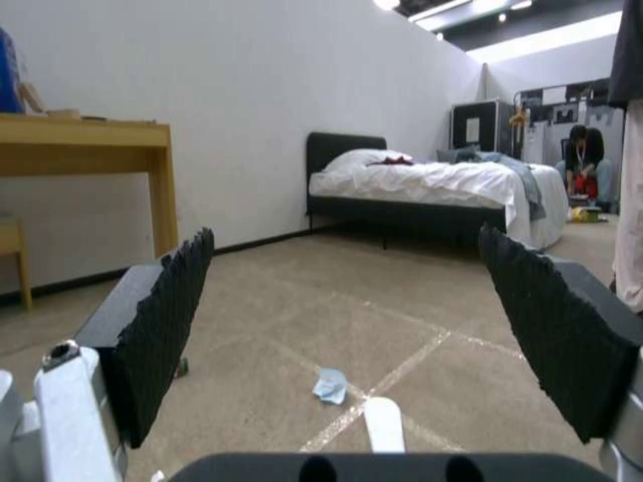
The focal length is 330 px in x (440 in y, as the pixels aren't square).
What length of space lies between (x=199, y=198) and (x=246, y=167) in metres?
0.48

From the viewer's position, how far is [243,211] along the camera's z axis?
2.91m

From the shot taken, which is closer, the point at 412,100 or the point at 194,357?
the point at 194,357

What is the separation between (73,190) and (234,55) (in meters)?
1.43

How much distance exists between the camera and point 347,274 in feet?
7.22

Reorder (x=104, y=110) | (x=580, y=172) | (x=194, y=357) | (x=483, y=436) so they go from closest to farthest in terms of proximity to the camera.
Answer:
(x=483, y=436) → (x=194, y=357) → (x=104, y=110) → (x=580, y=172)

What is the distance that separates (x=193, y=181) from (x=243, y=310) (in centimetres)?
122.6

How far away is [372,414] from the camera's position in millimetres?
958

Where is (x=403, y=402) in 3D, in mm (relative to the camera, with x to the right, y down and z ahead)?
(252, 379, 1015)

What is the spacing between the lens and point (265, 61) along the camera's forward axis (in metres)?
2.96

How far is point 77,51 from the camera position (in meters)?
2.00

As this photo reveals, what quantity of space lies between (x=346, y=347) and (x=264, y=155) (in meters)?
2.03

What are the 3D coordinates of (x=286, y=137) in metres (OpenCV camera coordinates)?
(-0.356, -0.759, 3.189)

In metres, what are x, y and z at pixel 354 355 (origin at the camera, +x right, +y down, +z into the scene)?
(0.125, 0.336, 1.278)

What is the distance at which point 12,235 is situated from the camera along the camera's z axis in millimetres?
1680

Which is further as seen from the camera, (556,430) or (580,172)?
(580,172)

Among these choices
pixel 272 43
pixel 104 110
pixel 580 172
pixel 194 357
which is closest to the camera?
pixel 194 357

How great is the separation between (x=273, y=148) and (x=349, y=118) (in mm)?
1143

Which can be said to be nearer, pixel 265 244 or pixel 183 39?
pixel 183 39

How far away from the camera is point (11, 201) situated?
1.86m

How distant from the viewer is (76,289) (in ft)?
6.68

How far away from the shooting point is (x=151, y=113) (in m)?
2.32

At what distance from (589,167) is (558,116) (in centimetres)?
69.4
